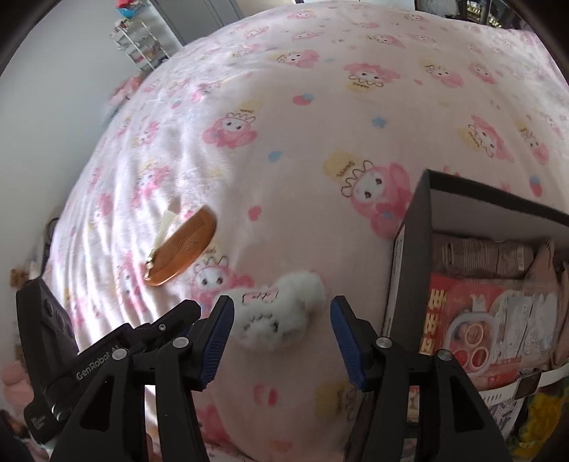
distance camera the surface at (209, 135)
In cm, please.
29.3 cm.

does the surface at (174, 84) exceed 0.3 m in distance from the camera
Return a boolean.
True

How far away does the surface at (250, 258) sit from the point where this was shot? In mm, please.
Looks like 219 mm.

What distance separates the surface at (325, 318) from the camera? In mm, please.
Roughly 179 mm.

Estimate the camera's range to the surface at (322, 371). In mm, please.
The surface at (322, 371) sits about 166 mm away.

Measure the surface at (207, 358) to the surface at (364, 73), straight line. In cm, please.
About 39.5 cm.

